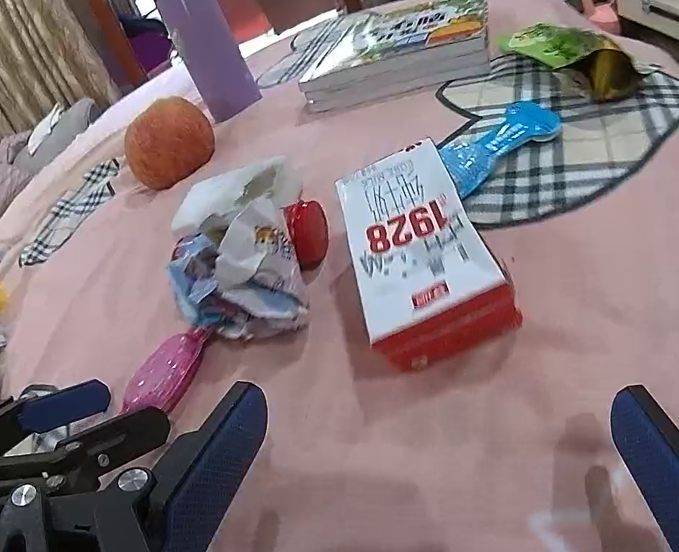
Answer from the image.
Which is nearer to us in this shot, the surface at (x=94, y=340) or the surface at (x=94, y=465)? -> surface at (x=94, y=465)
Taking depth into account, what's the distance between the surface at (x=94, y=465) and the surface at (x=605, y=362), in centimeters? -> 18.5
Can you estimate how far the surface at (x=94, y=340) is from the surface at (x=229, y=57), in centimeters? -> 32.3
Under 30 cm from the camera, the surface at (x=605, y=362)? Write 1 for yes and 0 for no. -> 1
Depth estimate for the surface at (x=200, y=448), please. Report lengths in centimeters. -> 8.8
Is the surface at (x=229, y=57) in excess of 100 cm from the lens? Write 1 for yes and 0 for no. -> 0
